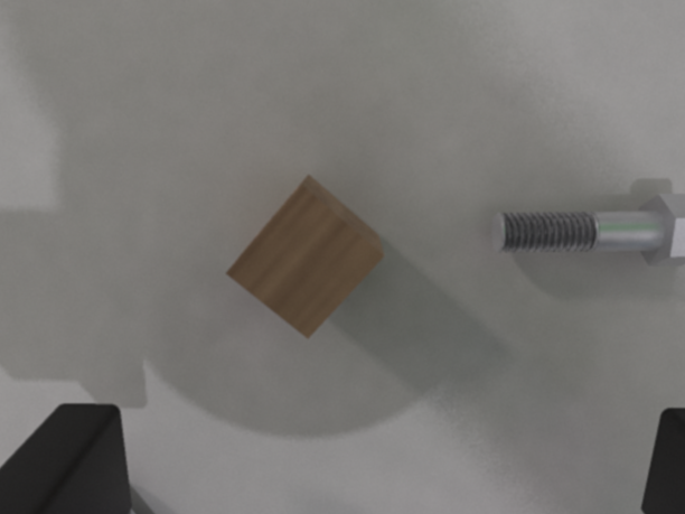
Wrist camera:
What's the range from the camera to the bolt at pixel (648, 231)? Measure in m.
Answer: The depth is 0.097 meters.
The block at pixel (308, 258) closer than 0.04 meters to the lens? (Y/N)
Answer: N
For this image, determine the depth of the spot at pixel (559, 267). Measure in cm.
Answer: Its depth is about 10.9 centimeters.
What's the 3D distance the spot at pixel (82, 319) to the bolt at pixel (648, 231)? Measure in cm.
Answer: Best guess: 11.7 centimeters.
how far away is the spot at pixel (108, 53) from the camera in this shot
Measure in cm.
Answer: It's about 9.9 centimeters away.
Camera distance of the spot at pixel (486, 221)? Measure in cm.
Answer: 10.7 centimeters.
